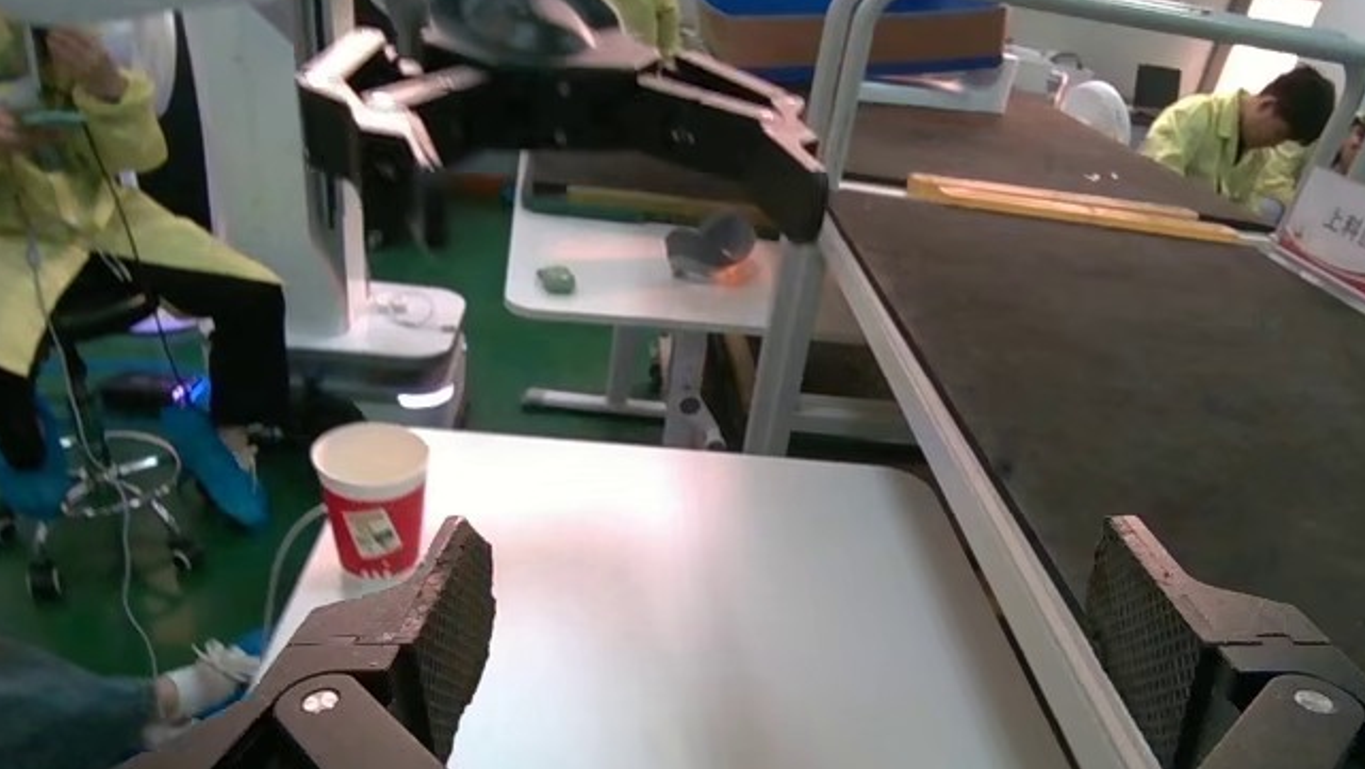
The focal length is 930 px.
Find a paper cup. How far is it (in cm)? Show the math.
Position in the image: (371, 456)
Edge pixels: (324, 501), (422, 501)
Size in pixels = 422 − 324 = 98 px
Physical size ≈ 7.4 cm
Depth = focal length × physical size ÷ size in pixels = 930 × 7.4 ÷ 98 = 70.2 cm
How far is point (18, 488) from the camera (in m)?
1.649
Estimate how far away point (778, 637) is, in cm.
76.4
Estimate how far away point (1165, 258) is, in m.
1.080
